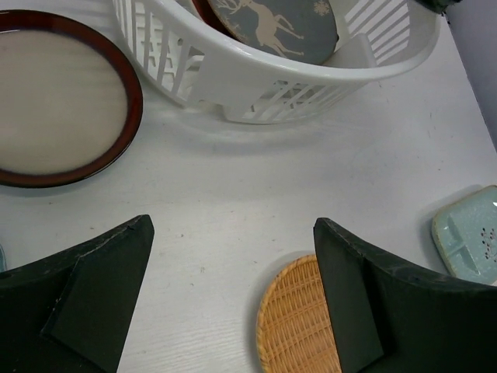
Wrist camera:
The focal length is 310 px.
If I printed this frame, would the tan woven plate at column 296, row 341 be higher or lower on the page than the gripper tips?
In the frame, the tan woven plate at column 296, row 341 appears lower than the gripper tips.
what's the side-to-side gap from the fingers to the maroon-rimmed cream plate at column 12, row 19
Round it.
Roughly 25 cm to the left.
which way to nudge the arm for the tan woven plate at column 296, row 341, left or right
For the tan woven plate at column 296, row 341, it's right.
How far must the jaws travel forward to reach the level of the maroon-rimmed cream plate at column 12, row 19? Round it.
27 cm.
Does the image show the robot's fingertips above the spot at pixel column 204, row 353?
Yes.
